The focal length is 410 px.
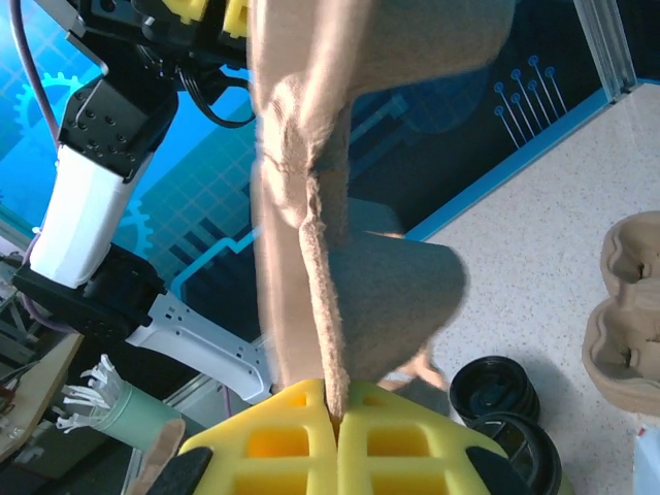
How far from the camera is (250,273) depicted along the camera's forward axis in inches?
33.83

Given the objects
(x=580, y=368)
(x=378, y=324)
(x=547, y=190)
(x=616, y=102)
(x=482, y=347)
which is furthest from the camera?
(x=616, y=102)

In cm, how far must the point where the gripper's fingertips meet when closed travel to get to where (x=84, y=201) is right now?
33.2

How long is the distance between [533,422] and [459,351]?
9.10 inches

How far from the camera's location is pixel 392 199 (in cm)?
82.8

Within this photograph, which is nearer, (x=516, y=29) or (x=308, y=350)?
(x=308, y=350)

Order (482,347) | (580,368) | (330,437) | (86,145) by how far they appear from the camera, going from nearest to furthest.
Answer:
(330,437) → (86,145) → (580,368) → (482,347)

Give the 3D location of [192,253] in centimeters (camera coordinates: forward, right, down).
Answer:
(81.6, -28.2, 0.3)

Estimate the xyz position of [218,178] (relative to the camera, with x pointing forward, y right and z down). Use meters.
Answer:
(0.750, -0.211, -0.135)

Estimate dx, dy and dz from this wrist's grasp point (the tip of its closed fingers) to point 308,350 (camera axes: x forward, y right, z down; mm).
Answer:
(12, -7, -9)

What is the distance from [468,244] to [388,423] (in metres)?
0.686

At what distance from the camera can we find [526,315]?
0.554 meters

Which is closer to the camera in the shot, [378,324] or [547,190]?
[378,324]

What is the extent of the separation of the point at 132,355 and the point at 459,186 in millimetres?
859

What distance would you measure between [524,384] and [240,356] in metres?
0.346

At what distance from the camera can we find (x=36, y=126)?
0.679m

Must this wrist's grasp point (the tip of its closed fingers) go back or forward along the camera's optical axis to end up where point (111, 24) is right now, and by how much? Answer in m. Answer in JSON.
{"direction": "forward", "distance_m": 0.092}

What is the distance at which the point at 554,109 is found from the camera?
31.07 inches

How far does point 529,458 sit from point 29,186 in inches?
34.08

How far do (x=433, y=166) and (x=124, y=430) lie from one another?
0.715 meters

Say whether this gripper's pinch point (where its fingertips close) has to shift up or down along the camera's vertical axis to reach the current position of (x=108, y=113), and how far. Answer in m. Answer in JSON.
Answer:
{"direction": "up", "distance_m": 0.130}

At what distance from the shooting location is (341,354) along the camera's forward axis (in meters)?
0.075

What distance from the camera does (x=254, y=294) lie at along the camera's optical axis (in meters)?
0.887

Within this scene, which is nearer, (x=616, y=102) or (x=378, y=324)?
(x=378, y=324)

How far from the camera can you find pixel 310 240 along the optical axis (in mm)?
77

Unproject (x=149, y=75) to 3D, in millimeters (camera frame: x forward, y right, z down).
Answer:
(282, -128, -124)

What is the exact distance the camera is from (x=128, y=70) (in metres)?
0.272
